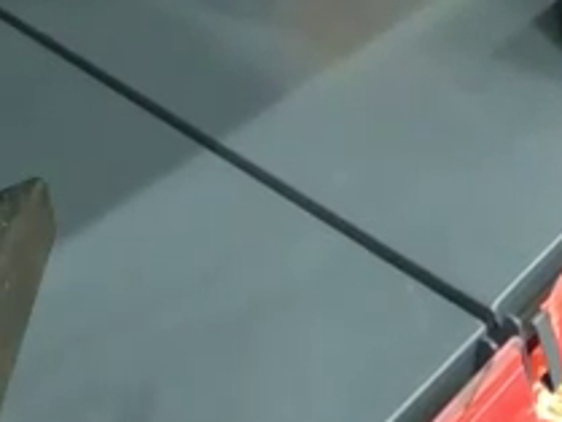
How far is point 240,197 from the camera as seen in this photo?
281 mm

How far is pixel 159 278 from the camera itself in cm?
25.8

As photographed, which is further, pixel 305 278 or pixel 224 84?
pixel 224 84

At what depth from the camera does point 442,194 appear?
279 millimetres

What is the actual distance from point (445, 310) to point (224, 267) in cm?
6.5

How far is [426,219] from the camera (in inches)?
10.66

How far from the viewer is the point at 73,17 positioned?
1.184 feet

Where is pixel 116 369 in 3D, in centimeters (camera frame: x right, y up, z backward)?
(-4.4, -4.3, -23.5)

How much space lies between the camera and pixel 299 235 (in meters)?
0.268

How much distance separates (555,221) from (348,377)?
0.087 meters

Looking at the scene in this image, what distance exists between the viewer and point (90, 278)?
25.9 centimetres

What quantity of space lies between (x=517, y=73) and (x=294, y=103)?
3.28 inches

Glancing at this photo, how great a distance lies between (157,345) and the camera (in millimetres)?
239

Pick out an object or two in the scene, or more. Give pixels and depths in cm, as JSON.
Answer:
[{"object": "shelf", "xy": [216, 313], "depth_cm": 24.7}]

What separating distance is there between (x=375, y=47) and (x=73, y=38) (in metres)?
0.117

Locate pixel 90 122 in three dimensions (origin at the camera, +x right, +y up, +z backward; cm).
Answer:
(-6.6, 3.0, -31.2)
